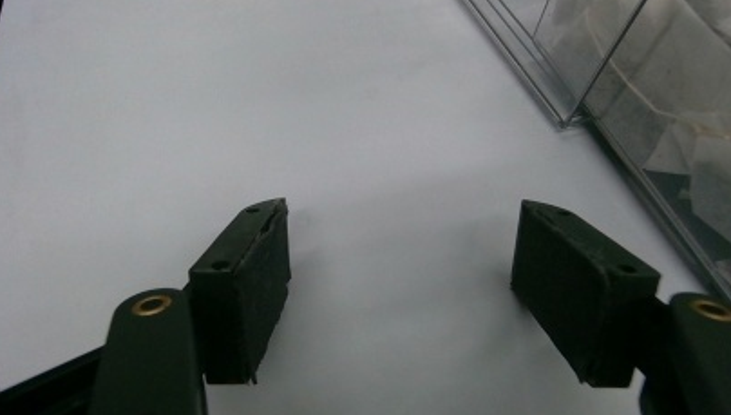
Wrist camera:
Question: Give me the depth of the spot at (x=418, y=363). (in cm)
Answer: 9.8 centimetres.

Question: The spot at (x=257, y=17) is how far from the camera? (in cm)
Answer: 16.7 centimetres.

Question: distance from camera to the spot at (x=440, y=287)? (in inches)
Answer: 4.2 inches.

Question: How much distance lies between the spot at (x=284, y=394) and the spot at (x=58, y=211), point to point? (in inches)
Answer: 3.6 inches.

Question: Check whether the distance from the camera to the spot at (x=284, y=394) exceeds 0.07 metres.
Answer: Yes.

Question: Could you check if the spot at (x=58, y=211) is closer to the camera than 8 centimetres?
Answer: No.

